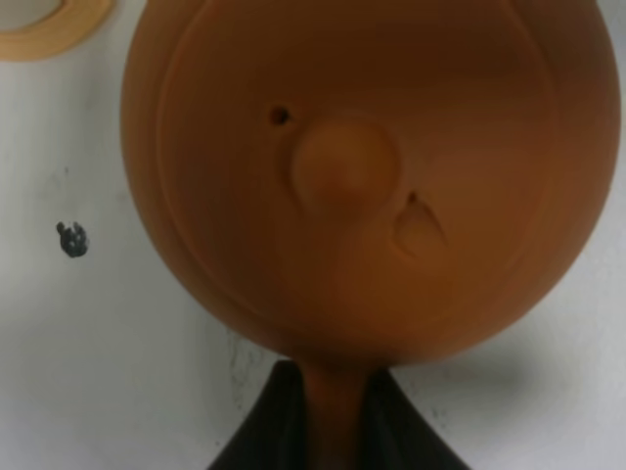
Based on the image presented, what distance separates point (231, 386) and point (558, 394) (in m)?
0.091

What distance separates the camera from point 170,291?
17.6 centimetres

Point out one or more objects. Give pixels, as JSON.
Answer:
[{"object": "teapot", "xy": [372, 176]}]

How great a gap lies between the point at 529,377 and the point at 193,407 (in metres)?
0.097

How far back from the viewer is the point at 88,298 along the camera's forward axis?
0.598ft

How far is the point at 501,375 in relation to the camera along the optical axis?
0.159 metres

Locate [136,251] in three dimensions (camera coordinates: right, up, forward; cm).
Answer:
(-5.4, -0.4, 17.6)

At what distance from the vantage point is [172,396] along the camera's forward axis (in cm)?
18.1

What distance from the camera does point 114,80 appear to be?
170 mm

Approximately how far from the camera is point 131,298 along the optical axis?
17.9 cm

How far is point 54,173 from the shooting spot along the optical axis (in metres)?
0.179

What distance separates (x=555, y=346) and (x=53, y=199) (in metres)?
0.148

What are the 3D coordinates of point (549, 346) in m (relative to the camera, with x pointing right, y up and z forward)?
(0.060, -0.028, 0.155)

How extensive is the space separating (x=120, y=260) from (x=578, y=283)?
12.8cm

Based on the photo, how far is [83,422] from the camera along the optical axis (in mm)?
188
